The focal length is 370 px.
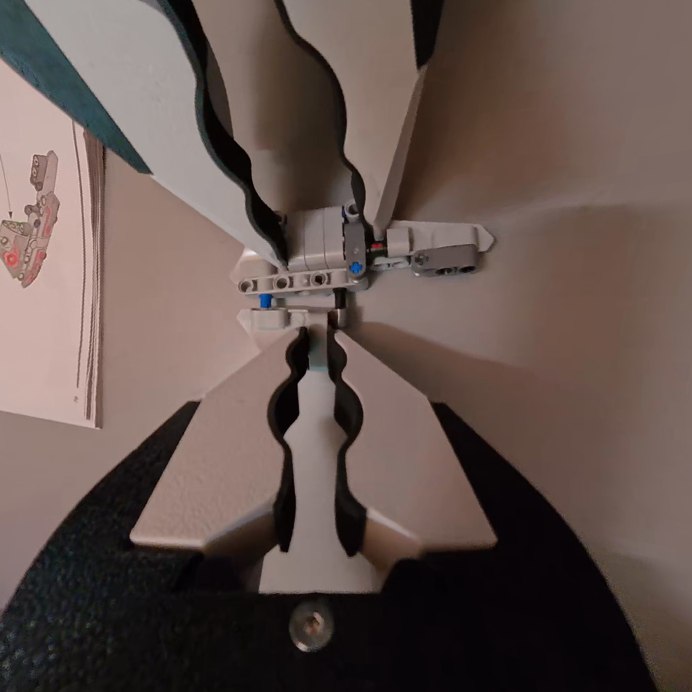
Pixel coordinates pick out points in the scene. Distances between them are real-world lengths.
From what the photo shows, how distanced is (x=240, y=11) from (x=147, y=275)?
120 millimetres

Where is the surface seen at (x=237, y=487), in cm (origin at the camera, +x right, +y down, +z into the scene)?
(-2.2, 2.9, 7.0)

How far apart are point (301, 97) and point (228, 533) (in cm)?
17.0

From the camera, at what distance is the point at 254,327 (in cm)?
15.5

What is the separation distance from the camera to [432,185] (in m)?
0.156

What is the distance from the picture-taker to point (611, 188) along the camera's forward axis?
0.147 metres

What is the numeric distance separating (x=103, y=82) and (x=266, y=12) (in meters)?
0.113

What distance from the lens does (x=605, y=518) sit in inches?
5.95

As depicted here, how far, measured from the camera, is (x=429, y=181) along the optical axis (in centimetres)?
15.6

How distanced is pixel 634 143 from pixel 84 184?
0.229 m

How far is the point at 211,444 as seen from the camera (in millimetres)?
80

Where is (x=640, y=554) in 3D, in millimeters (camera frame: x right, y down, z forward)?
(114, 83, 150)

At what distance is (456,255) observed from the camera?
0.144 metres

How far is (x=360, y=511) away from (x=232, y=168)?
0.324 ft

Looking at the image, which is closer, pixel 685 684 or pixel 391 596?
pixel 391 596

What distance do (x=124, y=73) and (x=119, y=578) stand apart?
103mm

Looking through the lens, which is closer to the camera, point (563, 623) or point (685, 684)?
point (563, 623)

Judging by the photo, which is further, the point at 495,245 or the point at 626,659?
the point at 495,245

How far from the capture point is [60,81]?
0.269 feet

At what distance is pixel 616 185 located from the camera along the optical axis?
14.7cm

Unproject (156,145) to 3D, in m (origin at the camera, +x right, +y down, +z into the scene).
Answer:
(-0.051, -0.052, 0.097)
